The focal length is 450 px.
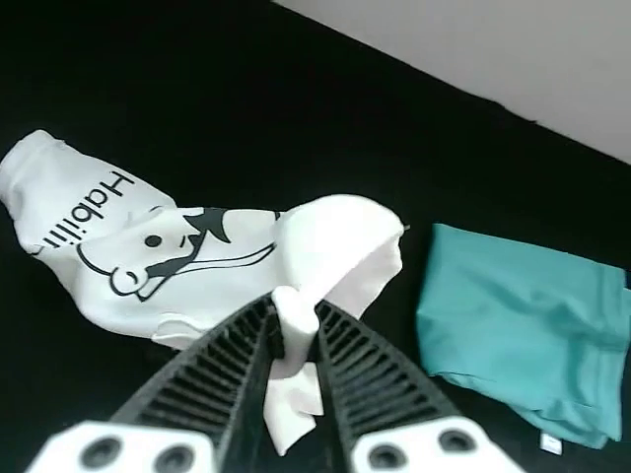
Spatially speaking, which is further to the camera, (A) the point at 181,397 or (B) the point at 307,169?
(B) the point at 307,169

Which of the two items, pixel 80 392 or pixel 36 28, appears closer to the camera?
pixel 80 392

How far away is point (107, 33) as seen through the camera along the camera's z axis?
1.375 ft

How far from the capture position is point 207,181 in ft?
1.26

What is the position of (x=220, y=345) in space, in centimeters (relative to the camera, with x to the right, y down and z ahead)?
(-2.2, 2.8, 10.9)

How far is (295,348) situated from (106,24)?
41.8 centimetres

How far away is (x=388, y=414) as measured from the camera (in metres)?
0.09

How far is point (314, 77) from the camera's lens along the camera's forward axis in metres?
0.44

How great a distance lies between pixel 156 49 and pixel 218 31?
62mm

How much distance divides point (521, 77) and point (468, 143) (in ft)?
0.29

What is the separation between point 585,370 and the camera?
350 mm

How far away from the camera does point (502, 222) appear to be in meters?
0.41

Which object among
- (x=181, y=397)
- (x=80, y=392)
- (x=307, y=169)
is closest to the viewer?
(x=181, y=397)

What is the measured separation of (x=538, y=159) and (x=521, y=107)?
69 mm

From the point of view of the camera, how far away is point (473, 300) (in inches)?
14.25

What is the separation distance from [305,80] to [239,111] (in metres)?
0.07

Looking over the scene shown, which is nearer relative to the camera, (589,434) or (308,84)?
(589,434)

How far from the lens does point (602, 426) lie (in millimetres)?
328

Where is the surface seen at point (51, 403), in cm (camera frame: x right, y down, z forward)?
(-18.0, 12.1, 31.3)

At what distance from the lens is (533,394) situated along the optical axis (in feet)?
1.12

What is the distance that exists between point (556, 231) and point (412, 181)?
0.466ft

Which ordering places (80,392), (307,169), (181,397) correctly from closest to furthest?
(181,397) → (80,392) → (307,169)

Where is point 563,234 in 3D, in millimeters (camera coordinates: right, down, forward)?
(235, 4, 418)
